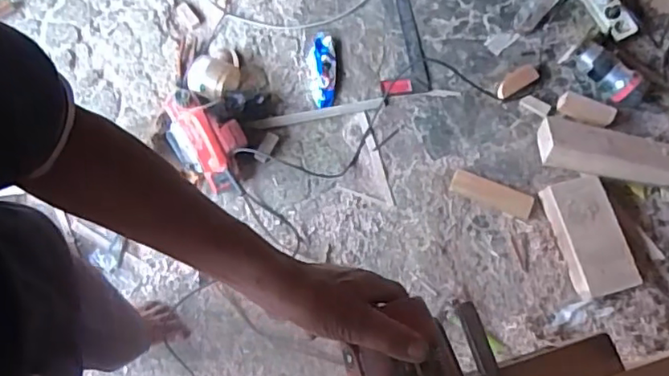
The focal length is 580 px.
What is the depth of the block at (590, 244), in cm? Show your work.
Opposite edges: (566, 180), (611, 295)
True span ~ 28.1 cm
Span in the image = sqrt((611 - 566)**2 + (295 - 180)**2) = 123 px
Distance = focal length * true span / span in the image = 580 * 28.1 / 123 = 132.5 cm
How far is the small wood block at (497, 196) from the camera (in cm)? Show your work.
Opposite edges: (452, 178), (533, 211)
True span ~ 20.7 cm
Span in the image = sqrt((533 - 452)**2 + (211 - 178)**2) = 87 px
Distance = focal length * true span / span in the image = 580 * 20.7 / 87 = 138.0 cm
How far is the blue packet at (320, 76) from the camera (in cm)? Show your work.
Opposite edges: (319, 33), (326, 108)
True span ~ 19.1 cm
Span in the image = sqrt((326 - 319)**2 + (108 - 33)**2) = 75 px
Distance = focal length * true span / span in the image = 580 * 19.1 / 75 = 147.7 cm
